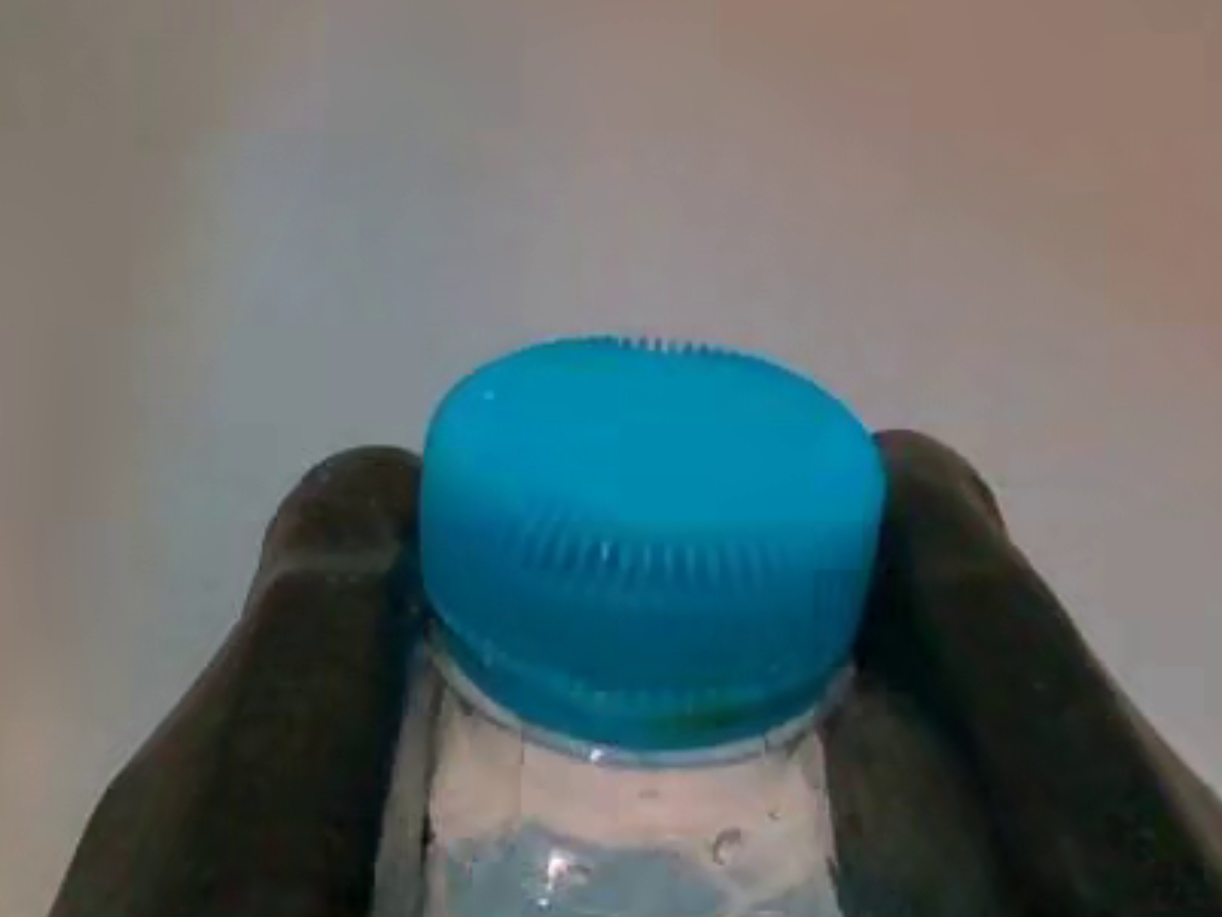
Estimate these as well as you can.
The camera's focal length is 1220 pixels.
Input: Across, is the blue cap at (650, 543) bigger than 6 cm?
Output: nope
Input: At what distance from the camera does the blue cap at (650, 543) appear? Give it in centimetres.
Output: about 7.0 cm
